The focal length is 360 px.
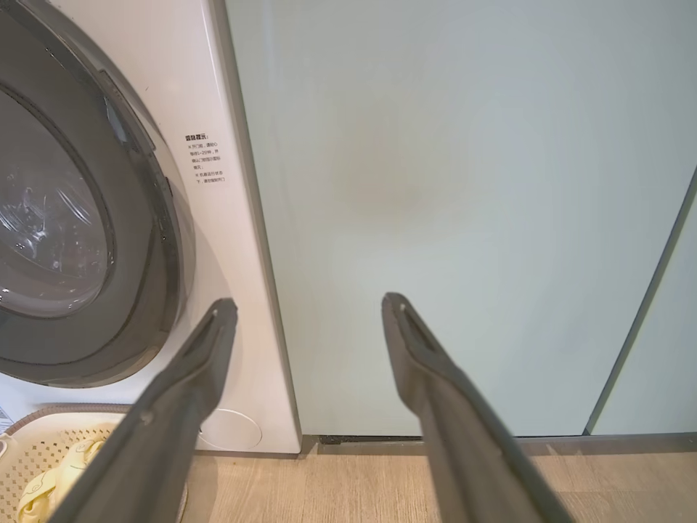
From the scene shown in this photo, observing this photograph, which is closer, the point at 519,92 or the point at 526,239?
the point at 519,92

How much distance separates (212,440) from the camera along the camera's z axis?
1.772 ft

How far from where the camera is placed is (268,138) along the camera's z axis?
0.31m

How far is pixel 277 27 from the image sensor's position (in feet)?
0.88

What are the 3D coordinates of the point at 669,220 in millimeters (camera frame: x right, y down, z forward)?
(301, -39, 352)

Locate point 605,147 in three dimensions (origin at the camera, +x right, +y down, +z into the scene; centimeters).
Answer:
(21.9, -9.7, 31.8)

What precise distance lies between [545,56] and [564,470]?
0.58m

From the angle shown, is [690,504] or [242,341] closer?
[242,341]

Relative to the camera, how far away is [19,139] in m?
0.33

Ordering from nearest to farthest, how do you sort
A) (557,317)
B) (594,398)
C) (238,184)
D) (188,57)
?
(188,57)
(238,184)
(557,317)
(594,398)

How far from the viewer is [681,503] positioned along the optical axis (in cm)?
50.6

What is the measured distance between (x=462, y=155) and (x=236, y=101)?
7.97 inches

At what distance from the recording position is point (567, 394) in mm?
481

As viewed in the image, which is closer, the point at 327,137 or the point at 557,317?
the point at 327,137

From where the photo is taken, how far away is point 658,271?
0.38 m

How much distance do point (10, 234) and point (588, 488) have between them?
0.87 metres

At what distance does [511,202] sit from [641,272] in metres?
0.17

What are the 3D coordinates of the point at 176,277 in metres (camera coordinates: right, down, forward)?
(-0.168, 0.016, 0.328)

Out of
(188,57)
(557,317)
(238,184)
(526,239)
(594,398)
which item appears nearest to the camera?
(188,57)

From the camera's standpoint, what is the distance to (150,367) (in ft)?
1.49

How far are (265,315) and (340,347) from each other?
102 mm

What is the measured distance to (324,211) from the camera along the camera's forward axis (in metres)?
0.35

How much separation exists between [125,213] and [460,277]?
34.6 centimetres
